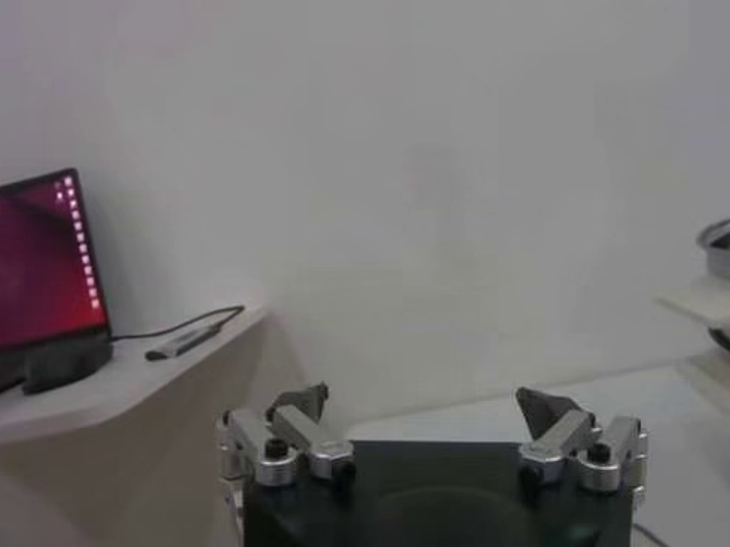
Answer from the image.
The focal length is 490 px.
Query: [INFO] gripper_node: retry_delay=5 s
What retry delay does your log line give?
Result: The retry delay is 5 s.
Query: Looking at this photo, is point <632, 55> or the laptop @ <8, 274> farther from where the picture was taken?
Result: laptop @ <8, 274>
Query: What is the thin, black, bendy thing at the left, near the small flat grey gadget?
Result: A cable.
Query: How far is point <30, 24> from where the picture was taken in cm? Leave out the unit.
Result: 73.6
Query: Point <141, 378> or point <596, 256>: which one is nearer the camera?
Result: point <141, 378>
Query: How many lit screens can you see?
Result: Just one.
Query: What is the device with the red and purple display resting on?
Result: Shelf
